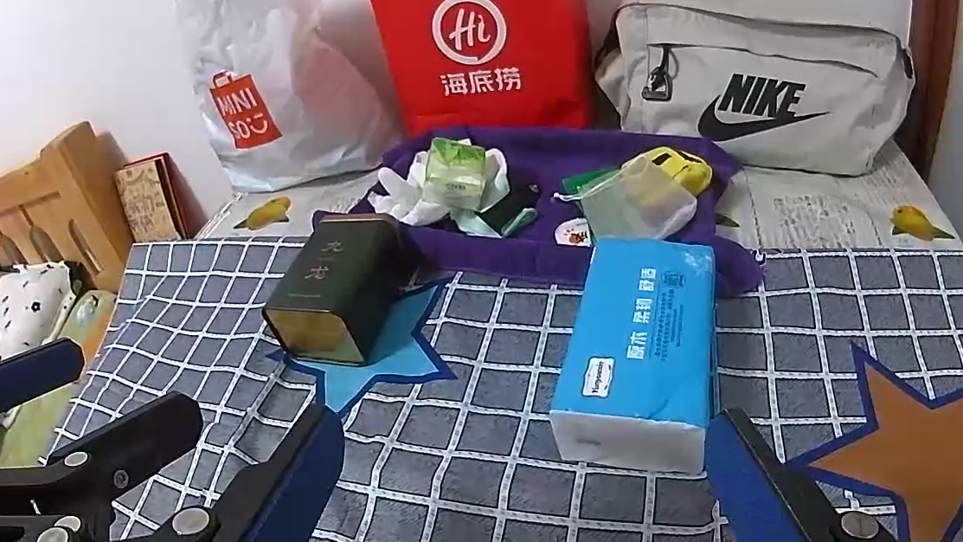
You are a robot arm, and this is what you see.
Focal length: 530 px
Q: Does nudging the blue tissue pack toward the right edge of the picture mean closing in on the green packet at column 453, row 179 sideways?
A: no
Q: From which side of the photo should a sideways-moving cover start so that the blue tissue pack stays visible longer than the green packet at column 453, row 179, left or right?
A: left
Q: If a second camera were placed far out along the first camera's view direction, facing back at it, which object would it see as closer, the blue tissue pack or the green packet at column 453, row 179?
A: the green packet
Q: Which direction should the blue tissue pack be pushed, away from the camera or toward the camera, so it ends up the same distance from the lens as the green packet at column 453, row 179?
A: away from the camera
Q: If the photo were read like a map with north at the top, which of the blue tissue pack or the green packet at column 453, row 179 would be further north?
A: the green packet
